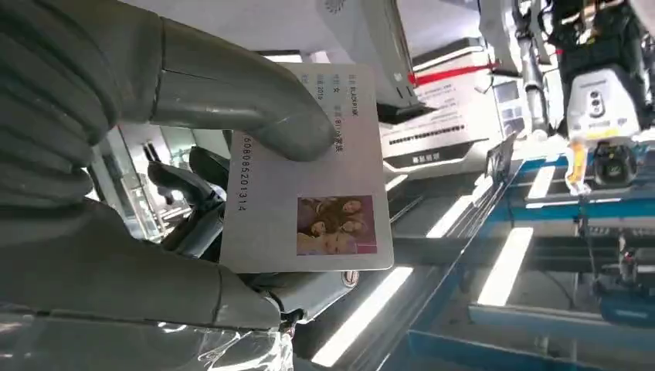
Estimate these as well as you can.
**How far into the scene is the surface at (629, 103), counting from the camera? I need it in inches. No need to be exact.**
Looking through the camera, the surface at (629, 103) is about 63 in away.

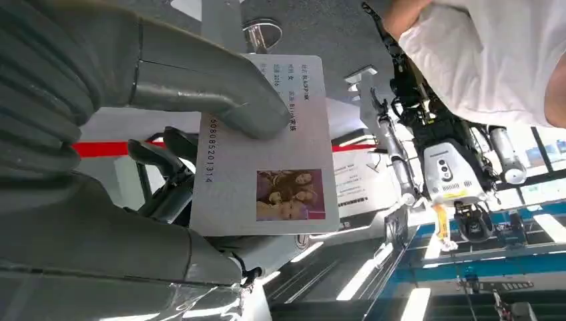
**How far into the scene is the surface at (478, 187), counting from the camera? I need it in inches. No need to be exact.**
Looking through the camera, the surface at (478, 187) is about 65 in away.

